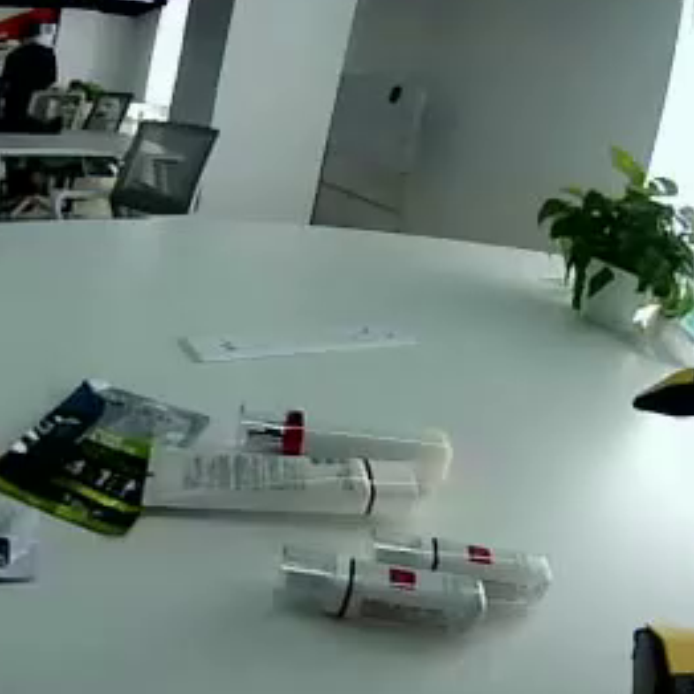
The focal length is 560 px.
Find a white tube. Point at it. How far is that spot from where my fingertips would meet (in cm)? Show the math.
Where the fingertips would meet: at (291, 598), depth ≈ 12.4 cm
White tube: at (184, 478), depth ≈ 36.5 cm
Forward = object depth − fingertip depth = 36.5 − 12.4 = 24.1 cm
Right of the fingertips ≈ -7.7 cm
Down from the fingertips ≈ 1.3 cm
Distance = √(forward² + right² + down²) = √(24.1² + (-7.7)² + 1.3²) = 25.3 cm
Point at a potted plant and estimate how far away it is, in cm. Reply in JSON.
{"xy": [631, 250], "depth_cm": 92.0}
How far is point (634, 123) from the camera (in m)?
2.10
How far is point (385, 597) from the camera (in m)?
0.29
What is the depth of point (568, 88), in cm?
234.3
